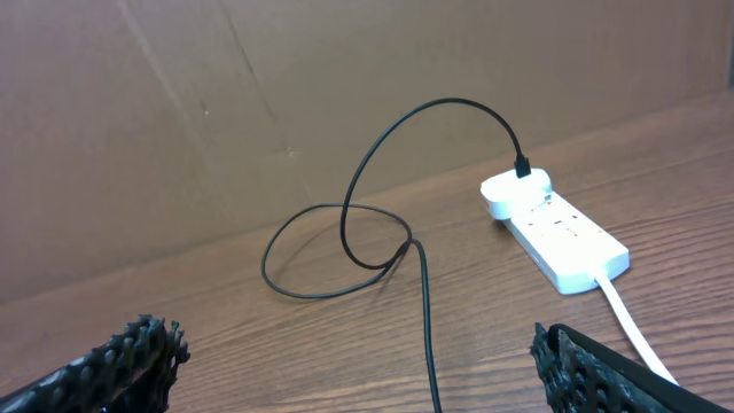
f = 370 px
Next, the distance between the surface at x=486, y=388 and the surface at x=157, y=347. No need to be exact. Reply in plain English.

About 249 mm.

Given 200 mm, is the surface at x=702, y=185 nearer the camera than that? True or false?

false

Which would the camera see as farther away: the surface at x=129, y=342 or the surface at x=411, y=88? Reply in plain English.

the surface at x=411, y=88

